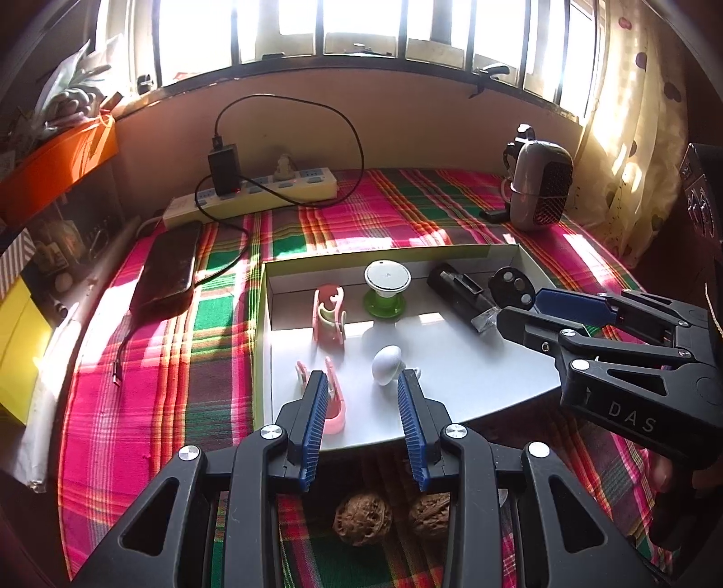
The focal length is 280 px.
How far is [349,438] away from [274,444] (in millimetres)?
90

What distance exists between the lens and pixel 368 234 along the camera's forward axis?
304 millimetres

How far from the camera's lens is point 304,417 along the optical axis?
85mm

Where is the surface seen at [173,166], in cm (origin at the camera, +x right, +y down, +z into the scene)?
(-32.6, -24.5, 35.6)

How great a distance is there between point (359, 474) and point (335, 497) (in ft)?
0.064

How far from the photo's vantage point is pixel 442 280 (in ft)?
0.733

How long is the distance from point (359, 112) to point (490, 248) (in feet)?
1.108

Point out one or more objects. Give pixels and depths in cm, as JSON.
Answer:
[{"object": "white-and-green suction cup", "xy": [387, 289], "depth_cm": 19.4}, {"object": "power strip", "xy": [307, 189], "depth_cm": 34.6}, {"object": "shallow white box lid", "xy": [475, 371], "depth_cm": 18.6}, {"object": "dark phone", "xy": [170, 271], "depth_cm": 23.8}, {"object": "black oval disc", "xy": [513, 286], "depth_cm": 21.9}, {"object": "white hook", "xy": [387, 364], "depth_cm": 16.3}]

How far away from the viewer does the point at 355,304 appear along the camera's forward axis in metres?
0.224

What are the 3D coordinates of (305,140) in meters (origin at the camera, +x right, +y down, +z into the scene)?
(-0.094, -0.283, 0.405)

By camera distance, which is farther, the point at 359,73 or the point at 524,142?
the point at 359,73

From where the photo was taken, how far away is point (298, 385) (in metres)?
0.174

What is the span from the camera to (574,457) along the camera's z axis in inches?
5.25

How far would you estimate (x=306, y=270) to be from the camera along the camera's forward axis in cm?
21.8

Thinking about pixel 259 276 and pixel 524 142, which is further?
pixel 524 142

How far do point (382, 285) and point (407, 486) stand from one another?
0.436ft

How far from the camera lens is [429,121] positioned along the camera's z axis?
1.379ft

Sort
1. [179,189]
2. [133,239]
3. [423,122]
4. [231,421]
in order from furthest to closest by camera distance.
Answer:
[423,122]
[179,189]
[133,239]
[231,421]
